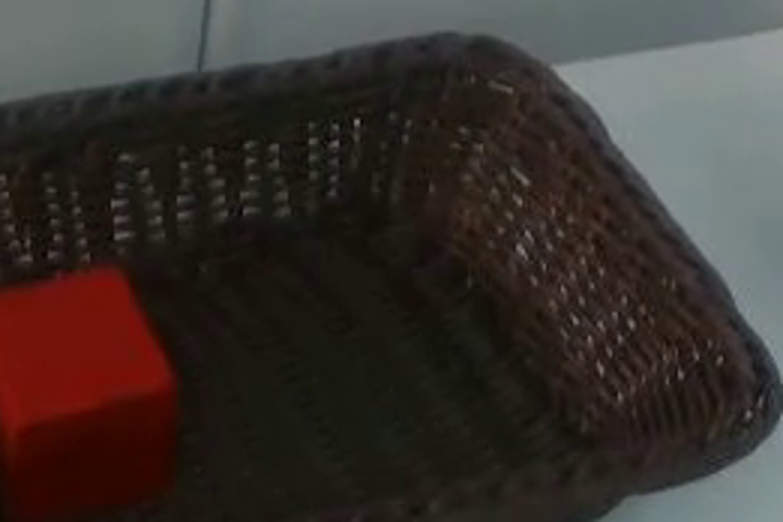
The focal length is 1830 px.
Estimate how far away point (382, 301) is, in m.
0.620
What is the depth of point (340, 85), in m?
0.609
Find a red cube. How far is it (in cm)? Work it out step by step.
Pixel: (73, 388)
Opposite edges: (49, 281), (99, 509)
Apparent size = sqrt((99 - 49)**2 + (509 - 281)**2) = 233 px
True size ~ 6.9 cm
Depth = focal length * true size / apparent size = 1830 * 6.9 / 233 = 54.2 cm
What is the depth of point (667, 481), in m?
0.523
